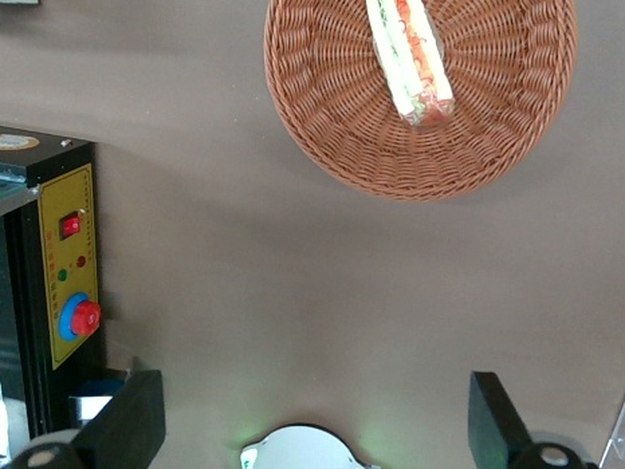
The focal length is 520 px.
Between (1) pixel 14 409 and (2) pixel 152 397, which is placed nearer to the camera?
(2) pixel 152 397

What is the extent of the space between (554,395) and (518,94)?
1.297ft

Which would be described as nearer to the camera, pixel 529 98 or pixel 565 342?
pixel 529 98

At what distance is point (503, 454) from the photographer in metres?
0.11

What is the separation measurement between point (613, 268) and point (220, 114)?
0.49 meters

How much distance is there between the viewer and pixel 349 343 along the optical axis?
68.3 cm

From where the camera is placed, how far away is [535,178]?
1.815 feet

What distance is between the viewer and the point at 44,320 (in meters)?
0.61

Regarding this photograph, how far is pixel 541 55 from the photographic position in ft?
1.57

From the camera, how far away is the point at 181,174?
0.64 metres

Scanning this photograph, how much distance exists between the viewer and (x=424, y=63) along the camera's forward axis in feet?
1.42

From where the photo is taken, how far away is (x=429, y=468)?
73.8 centimetres

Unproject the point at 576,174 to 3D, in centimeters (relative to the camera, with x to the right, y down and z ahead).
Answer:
(28.8, -6.5, 54.3)

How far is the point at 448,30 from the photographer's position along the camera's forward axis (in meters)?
0.50

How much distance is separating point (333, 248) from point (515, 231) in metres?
0.22

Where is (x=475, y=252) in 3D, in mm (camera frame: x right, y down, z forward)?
(192, 21, 601)

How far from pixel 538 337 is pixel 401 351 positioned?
0.564ft

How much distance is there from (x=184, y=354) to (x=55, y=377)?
0.511 ft

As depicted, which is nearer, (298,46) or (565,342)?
(298,46)

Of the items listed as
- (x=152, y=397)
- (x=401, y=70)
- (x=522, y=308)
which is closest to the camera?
(x=152, y=397)

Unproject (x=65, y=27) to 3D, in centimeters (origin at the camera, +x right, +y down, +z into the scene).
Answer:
(-27.4, -23.1, 59.3)

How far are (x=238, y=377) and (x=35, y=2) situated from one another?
51.5 centimetres

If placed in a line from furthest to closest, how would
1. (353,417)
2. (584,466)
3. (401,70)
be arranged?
(353,417) → (401,70) → (584,466)
